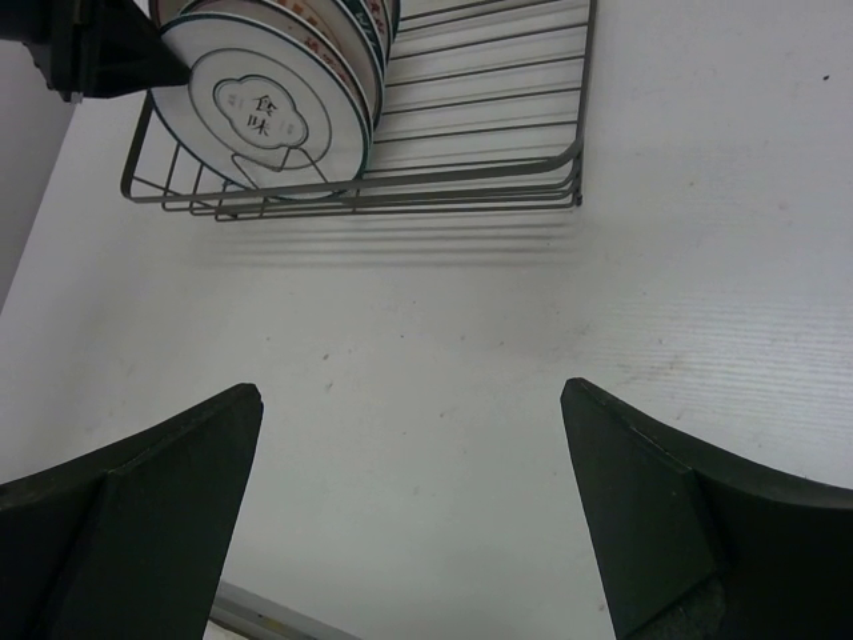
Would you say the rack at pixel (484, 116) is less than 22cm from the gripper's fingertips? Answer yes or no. no
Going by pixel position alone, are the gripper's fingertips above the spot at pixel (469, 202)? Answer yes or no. no
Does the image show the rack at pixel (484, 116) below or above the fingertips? above
